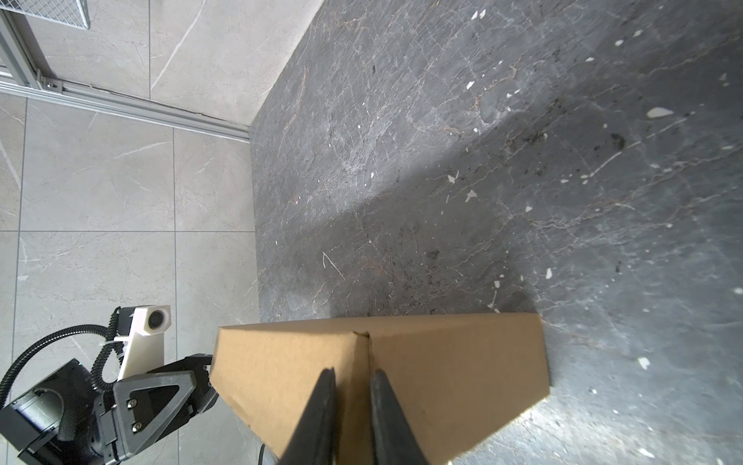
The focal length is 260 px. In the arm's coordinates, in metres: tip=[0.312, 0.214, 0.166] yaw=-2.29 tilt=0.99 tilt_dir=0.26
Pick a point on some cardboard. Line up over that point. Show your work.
Cardboard: pixel (463, 365)
Where the gripper would land: (353, 382)
Gap right in the picture ≈ 0.009 m
Gap up in the picture ≈ -0.009 m, after correcting for the viewing angle (in raw pixels, the point is above the landing spot)
Picture right, in the arm's axes = (cos(yaw), sin(yaw)) = (cos(-2.29), sin(-2.29)) = (-0.659, -0.752)
Picture up, in the arm's axes = (-sin(yaw), cos(yaw)) = (0.752, -0.659)
Move = gap right × picture right + gap up × picture up = 0.009 × (-0.659, -0.752) + (-0.009) × (0.752, -0.659) = (-0.013, -0.001) m
New position = tip + move = (0.312, 0.214) + (-0.013, -0.001) = (0.299, 0.213) m
Distance to move = √((-0.013)² + (-0.001)²) = 0.013 m
Lined up to begin with (within 0.02 m)? 0.013 < 0.02, so yes
